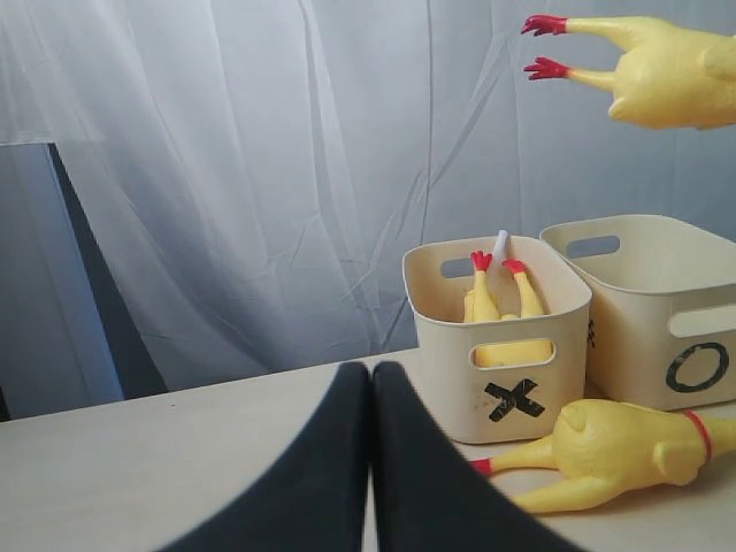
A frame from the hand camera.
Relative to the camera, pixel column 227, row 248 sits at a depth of 88.7 cm.
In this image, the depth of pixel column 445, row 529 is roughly 6.2 cm.
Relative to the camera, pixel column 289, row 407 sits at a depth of 68.1 cm.
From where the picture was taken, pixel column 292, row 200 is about 86.1 cm away.
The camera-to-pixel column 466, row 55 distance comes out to 80.3 cm.
